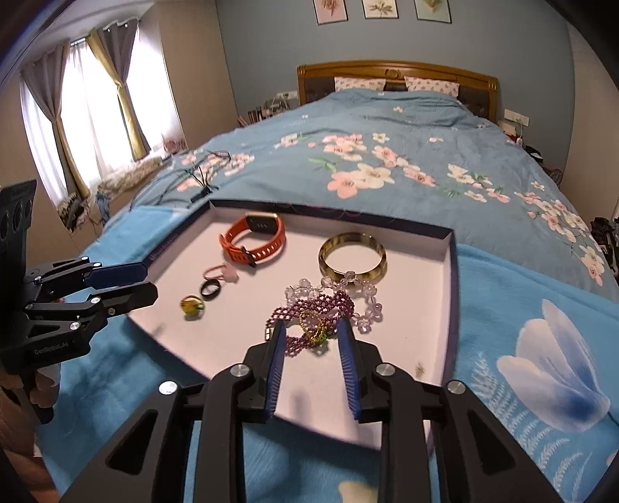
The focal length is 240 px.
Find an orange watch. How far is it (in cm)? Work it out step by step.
Pixel: (254, 221)
Edges: (230, 257), (279, 217)
Apparent size = √((279 − 230)² + (257 − 217)²) = 63 px
Real size ≈ 6.5 cm
Distance = focal length × real size / apparent size = 240 × 6.5 / 63 = 24.8 cm
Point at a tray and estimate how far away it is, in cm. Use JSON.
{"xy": [416, 336], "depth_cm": 15.5}
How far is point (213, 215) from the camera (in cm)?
30.2
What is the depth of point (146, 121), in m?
1.652
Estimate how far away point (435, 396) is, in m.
0.063
